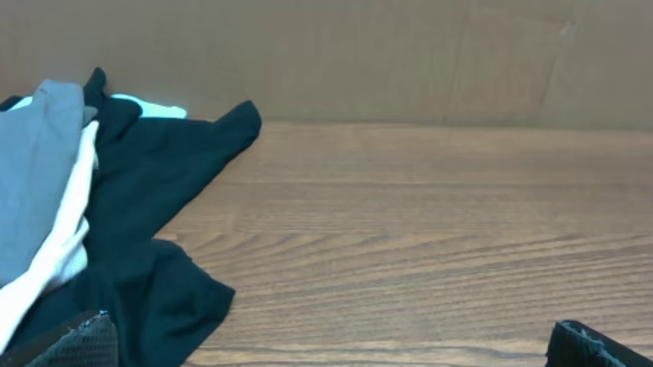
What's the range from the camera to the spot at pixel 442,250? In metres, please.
I'd estimate 0.398m.

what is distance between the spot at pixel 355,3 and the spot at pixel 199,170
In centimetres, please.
My estimate is 27.7cm.

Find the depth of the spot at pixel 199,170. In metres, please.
It's about 0.470m away.

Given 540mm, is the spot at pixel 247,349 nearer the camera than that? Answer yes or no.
Yes

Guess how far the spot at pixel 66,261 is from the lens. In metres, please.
Roughly 0.296m from the viewpoint.

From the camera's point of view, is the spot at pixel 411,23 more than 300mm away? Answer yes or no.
Yes

